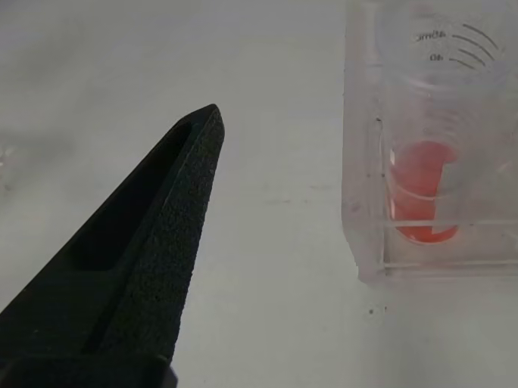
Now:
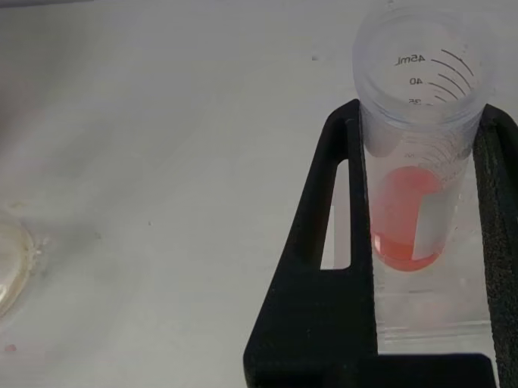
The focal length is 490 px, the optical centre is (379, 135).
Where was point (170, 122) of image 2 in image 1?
[152, 22]
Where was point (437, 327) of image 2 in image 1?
[457, 265]
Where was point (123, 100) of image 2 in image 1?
out of view
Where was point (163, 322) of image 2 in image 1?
hidden
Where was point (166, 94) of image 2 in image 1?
out of view
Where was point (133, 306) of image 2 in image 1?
hidden
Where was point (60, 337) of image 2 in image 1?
[24, 259]
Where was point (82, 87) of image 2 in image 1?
out of view
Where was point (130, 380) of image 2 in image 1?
hidden
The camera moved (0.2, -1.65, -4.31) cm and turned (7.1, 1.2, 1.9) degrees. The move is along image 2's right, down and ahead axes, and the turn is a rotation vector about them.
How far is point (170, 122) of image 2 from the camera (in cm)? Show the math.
Match in image 1: (152, 22)
Lens distortion: small
Corrected for the turn = (152, 22) rotated by (-7.1, -1.2, -1.9) degrees = (141, 91)
Parallax in y = 91 - 122 = -31 px
Pixels from centre = 91 - 135 = -44 px
Depth = (focal length * move down - pixels from centre * move ahead) / parallax = (490 * (-1.65) - (-44) * (-4.31)) / (-31) = (-808.5 - 189.64) / (-31) = -998.14 / (-31) = 32.2 cm
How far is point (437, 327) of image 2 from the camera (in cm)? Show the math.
Match in image 1: (457, 265)
Lens distortion: small
Corrected for the turn = (457, 265) rotated by (-7.1, -1.2, -1.9) degrees = (455, 329)
Parallax in x = 455 - 437 = 18 px
Pixels from centre = 455 - 379 = 76 px
Depth = (focal length * move right - pixels from centre * move ahead) / parallax = (490 * 0.2 - 76 * (-4.31)) / 18 = (98 - (-327.56)) / 18 = 425.56 / 18 = 23.6 cm
